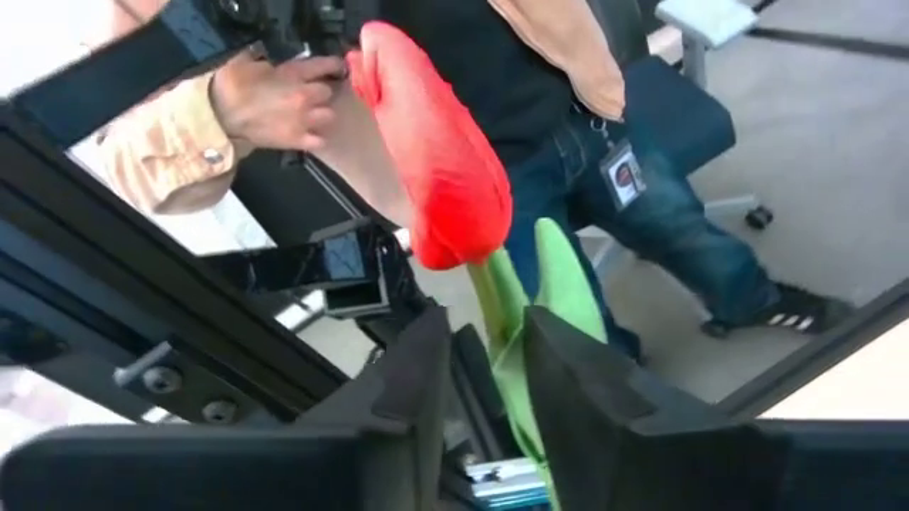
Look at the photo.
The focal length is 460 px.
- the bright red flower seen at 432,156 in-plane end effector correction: 0.014 m to the left, 0.041 m up
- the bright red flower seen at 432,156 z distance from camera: 0.092 m
